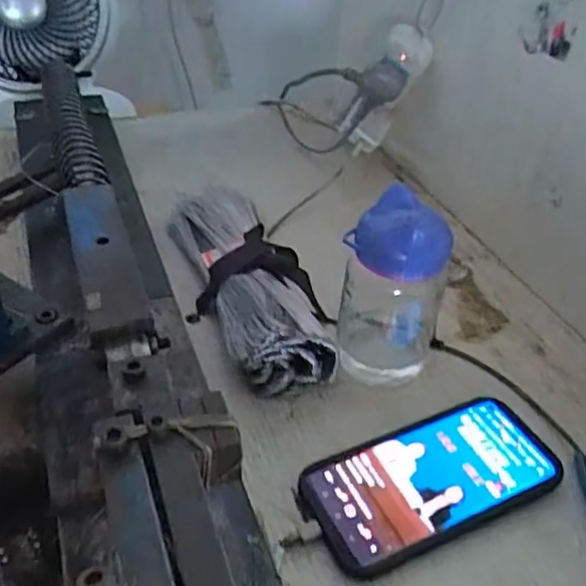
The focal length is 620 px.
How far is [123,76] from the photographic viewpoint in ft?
4.200

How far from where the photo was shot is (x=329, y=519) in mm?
375

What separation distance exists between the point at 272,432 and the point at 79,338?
0.484 ft

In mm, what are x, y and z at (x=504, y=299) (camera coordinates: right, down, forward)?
(188, 6, 552)

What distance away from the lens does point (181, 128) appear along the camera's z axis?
2.584 feet

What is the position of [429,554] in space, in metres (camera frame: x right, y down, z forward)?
(0.081, 0.154, 0.365)

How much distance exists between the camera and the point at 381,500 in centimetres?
38.6

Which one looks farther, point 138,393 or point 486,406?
point 486,406

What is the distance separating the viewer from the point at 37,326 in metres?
0.418

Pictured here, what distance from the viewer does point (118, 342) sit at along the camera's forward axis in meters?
0.286

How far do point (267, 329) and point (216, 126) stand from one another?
1.404ft

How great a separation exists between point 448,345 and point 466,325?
0.039m

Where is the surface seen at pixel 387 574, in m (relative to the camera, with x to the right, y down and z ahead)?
(0.054, 0.161, 0.355)

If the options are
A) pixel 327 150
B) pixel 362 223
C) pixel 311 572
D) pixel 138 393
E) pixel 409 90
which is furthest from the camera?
pixel 327 150

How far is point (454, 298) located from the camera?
0.542 m

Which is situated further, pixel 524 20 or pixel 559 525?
pixel 524 20

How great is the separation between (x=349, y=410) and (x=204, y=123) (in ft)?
1.565

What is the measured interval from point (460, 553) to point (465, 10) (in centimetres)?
46.1

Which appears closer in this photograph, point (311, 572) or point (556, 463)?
point (311, 572)

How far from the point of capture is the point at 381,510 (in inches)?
14.97

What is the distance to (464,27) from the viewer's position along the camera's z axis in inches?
22.55

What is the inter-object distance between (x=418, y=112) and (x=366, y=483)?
1.318 ft

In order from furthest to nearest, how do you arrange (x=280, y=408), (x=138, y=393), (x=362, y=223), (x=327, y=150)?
1. (x=327, y=150)
2. (x=280, y=408)
3. (x=362, y=223)
4. (x=138, y=393)
